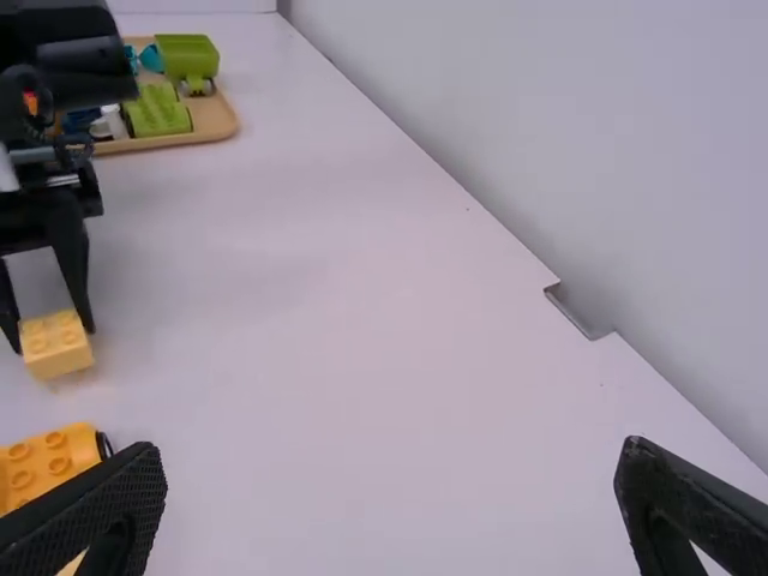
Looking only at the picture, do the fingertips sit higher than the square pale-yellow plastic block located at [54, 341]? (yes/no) No
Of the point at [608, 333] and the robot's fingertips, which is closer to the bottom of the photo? The robot's fingertips
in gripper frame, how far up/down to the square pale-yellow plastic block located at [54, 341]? Down by 7.2 centimetres
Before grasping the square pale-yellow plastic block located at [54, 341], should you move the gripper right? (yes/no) No
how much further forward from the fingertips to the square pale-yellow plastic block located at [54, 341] Around 16.3 centimetres
